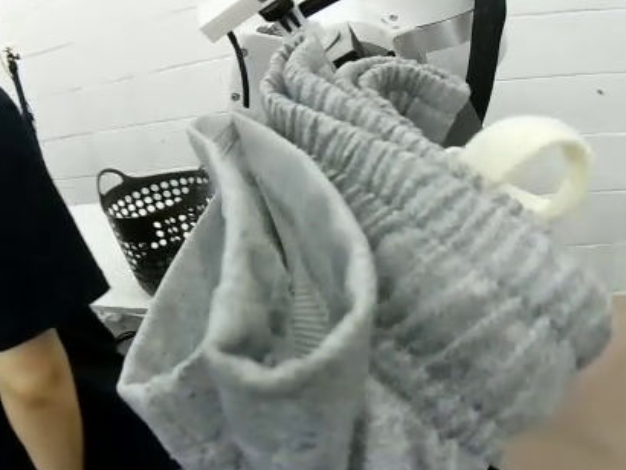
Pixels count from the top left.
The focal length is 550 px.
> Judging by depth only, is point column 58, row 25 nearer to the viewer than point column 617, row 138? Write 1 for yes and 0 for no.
0
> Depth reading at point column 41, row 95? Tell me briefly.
Approximately 7 feet.
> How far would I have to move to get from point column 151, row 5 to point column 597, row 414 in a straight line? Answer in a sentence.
That's roughly 6 feet.
